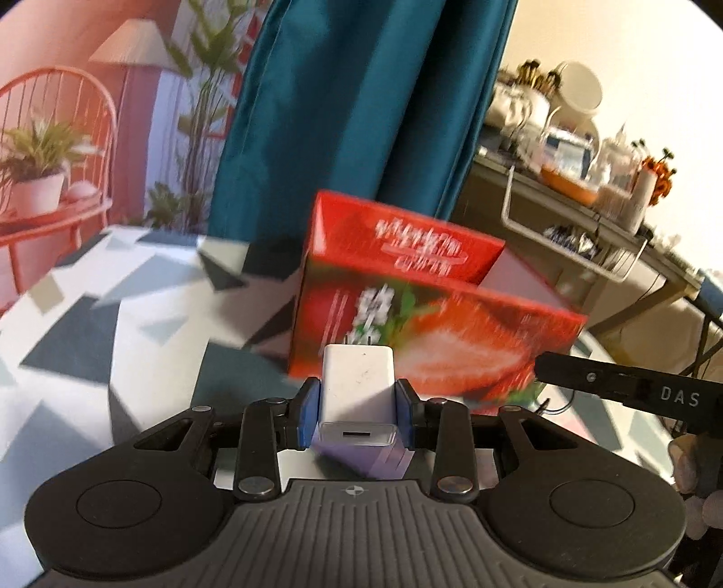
how far past the white USB charger plug at column 359, row 385 is the table at column 91, row 335, depth-wise
A rough figure will do. Reply in plain English. -> Approximately 0.12 metres.
Camera-to-purple case at column 368, row 466 range? A rough figure will do. Reply in plain English. -> Roughly 0.23 metres from the viewpoint.
Distance of the purple case at column 368, row 466 relative to the point at column 374, row 282? A rough figure will do. Reply in plain English. -> ~0.14 metres
What's the length of the vector from the point at column 250, row 177 to the table at column 91, row 335? A rough figure will do. Reply in plain English. -> It comes to 0.33 metres.
How far back from the open red strawberry box at column 434, row 326 is the point at column 191, row 254 along the optical axis? A rough figure will do. Reply in plain English. -> By about 0.17 metres.
What distance separates the point at column 275, row 405 from the camera? A rough figure will do. Reply in plain English. -> The point at column 275, row 405 sits about 0.11 metres away.
What's farther from the viewpoint: the point at column 374, row 282 or the teal curtain at column 362, row 113? Reply in plain English. -> Probably the teal curtain at column 362, row 113.
